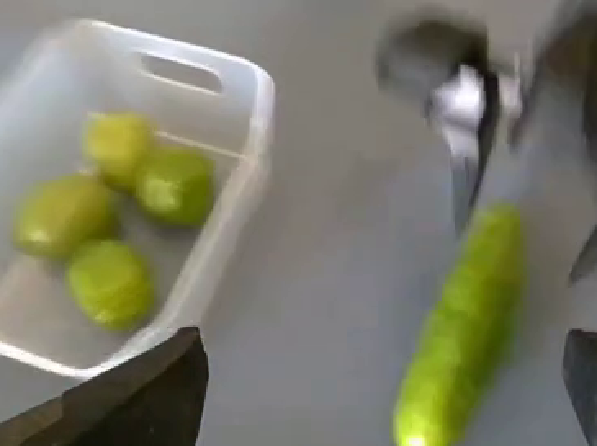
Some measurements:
- If the photo were cut vertically halfway between the long green cucumber and the small round yellow-green fruit seen at 110,273, would the small round yellow-green fruit seen at 110,273 be on the right or left piece?
A) right B) left
- B
- If the small round yellow-green fruit seen at 110,273 rolls and bumps the long green cucumber, does the long green cucumber get pushed right or left as the camera sees it?
A) right B) left
- A
- If you rotated this photo by 180 degrees, would the small round yellow-green fruit seen at 110,273 be the higher of the two, compared with the long green cucumber?
A) yes B) no
- B
